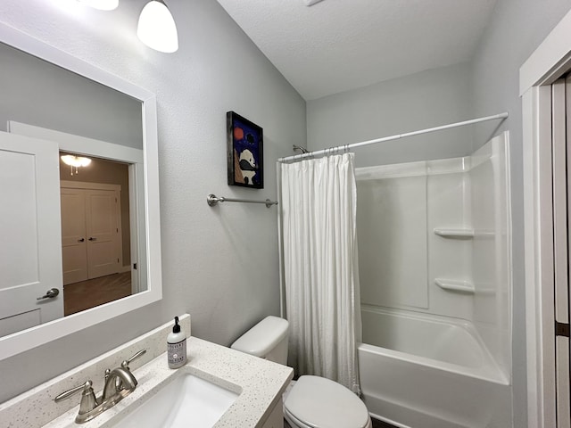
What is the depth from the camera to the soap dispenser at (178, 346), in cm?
79.0
